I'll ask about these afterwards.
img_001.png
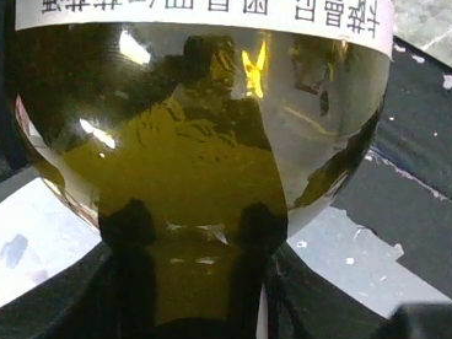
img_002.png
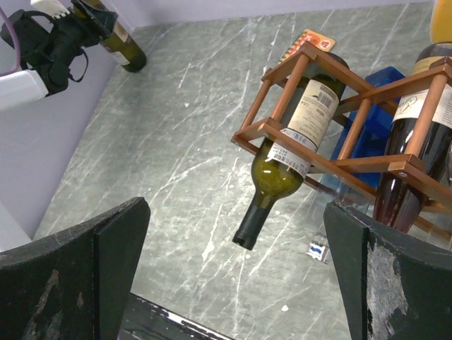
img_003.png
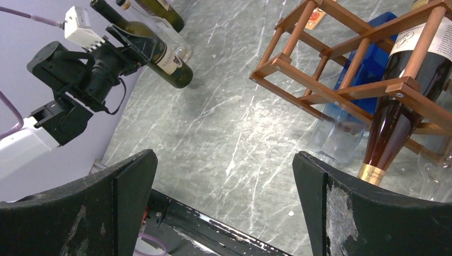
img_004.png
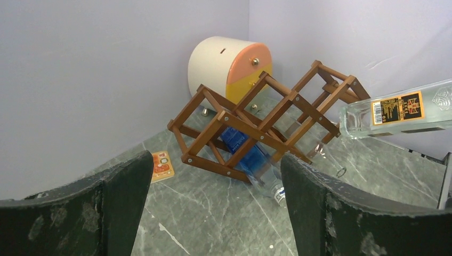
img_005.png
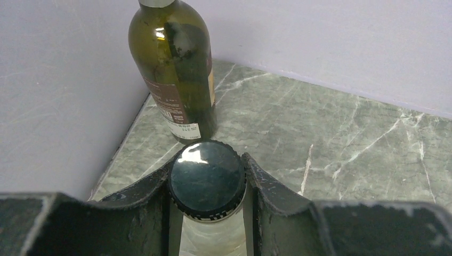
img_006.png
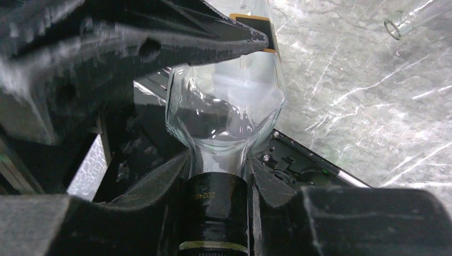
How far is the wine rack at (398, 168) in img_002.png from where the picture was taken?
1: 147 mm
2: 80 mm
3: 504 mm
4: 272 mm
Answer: 4: 272 mm
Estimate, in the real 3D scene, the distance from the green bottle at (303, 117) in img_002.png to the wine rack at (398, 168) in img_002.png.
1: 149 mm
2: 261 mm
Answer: 1: 149 mm
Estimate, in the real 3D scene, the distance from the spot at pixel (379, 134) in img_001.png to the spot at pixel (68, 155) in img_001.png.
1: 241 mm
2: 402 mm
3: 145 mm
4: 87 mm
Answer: 1: 241 mm
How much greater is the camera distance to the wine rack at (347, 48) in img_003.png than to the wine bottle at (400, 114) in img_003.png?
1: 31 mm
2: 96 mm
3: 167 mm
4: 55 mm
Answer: 2: 96 mm
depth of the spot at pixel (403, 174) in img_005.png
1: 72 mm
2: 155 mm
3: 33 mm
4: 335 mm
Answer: 4: 335 mm
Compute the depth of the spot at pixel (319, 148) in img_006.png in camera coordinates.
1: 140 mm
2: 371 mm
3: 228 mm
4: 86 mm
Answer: 2: 371 mm
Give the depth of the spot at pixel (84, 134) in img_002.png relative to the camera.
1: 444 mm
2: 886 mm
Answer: 2: 886 mm
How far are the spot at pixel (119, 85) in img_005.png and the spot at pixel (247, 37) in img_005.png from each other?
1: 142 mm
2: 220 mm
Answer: 2: 220 mm
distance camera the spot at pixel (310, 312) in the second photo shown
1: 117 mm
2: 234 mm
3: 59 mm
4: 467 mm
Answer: 4: 467 mm
